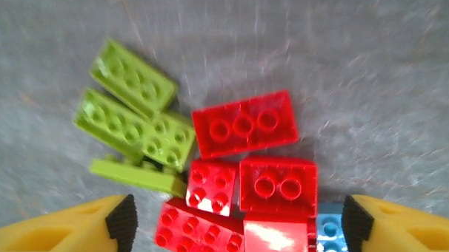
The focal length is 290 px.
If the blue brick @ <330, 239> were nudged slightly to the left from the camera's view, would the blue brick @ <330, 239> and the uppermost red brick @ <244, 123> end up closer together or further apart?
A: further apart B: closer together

B

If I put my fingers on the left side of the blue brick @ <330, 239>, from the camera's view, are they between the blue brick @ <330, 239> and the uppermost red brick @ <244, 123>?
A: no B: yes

B

